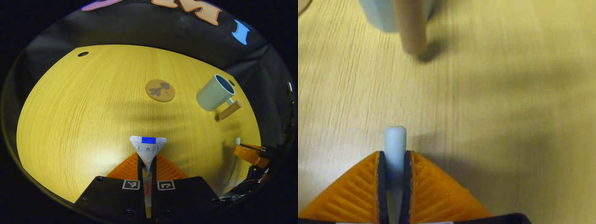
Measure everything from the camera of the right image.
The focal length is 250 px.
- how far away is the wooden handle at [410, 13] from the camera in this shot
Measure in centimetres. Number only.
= 15
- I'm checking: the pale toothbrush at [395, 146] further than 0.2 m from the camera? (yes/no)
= no
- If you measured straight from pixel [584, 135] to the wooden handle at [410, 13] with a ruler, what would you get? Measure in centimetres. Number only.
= 19
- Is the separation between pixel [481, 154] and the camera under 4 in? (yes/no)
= no
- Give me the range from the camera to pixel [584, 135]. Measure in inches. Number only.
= 8
